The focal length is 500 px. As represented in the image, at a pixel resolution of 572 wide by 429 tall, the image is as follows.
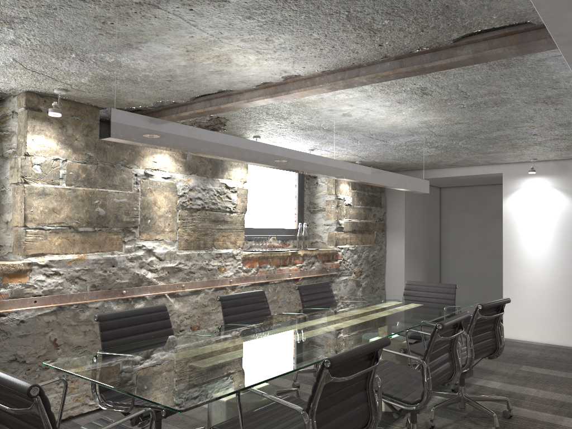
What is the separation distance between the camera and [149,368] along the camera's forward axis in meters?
2.04

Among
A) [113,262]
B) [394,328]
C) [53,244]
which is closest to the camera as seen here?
[394,328]

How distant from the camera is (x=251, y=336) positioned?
106 inches

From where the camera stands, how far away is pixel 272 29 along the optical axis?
214cm

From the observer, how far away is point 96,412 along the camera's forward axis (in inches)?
136

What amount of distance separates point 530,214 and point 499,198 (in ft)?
5.11

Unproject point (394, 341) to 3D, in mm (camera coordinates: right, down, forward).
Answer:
(789, 924, 3617)

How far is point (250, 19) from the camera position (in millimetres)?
2032

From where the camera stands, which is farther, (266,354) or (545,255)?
(545,255)

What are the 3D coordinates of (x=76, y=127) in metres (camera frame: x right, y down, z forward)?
(-1.43, -0.59, 3.37)

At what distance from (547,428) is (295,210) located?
3.51 meters

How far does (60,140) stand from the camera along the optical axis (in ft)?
10.8

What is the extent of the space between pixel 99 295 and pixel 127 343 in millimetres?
928

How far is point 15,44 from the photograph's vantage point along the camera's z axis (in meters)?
2.35

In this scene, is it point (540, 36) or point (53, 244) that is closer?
point (540, 36)

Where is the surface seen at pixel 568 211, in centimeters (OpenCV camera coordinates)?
(325, -4, 570)

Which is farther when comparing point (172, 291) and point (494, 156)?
point (494, 156)

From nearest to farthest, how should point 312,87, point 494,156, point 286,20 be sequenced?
point 286,20 → point 312,87 → point 494,156

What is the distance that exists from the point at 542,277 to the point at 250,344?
464cm

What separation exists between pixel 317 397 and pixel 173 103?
93.5 inches

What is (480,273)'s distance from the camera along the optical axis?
24.9 feet

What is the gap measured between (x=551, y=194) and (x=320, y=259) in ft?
9.26

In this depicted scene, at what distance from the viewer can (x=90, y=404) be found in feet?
11.2
